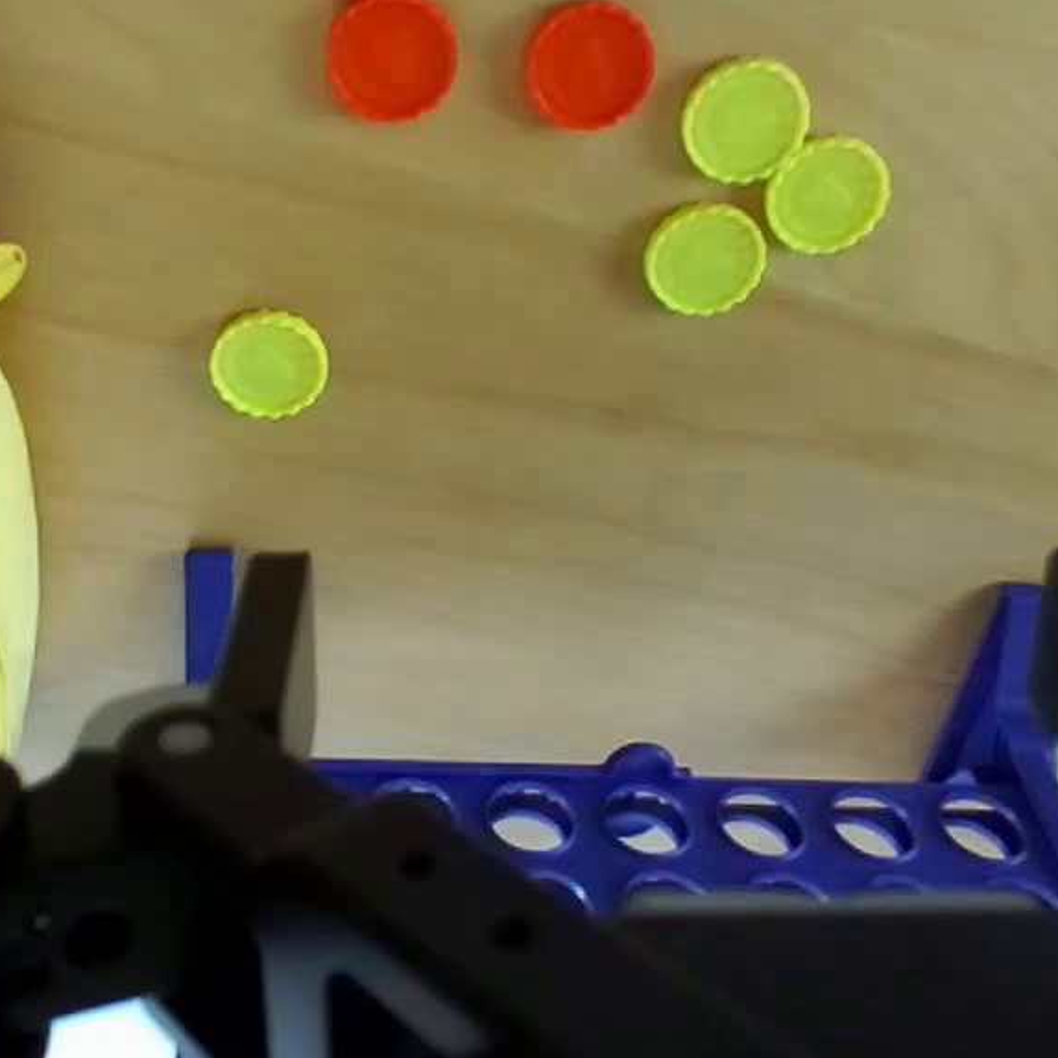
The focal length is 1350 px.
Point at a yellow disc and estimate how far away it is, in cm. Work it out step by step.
Location: (745, 106)
Endpoints: (699, 167), (789, 69)
Apparent span = sqrt((789 - 699)**2 + (167 - 69)**2) = 133 px
Actual span ~ 3.2 cm
Depth = focal length * actual span / apparent span = 1350 * 3.2 / 133 = 32.5 cm
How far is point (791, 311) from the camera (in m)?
0.377
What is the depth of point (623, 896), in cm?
37.2
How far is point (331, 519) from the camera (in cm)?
41.3
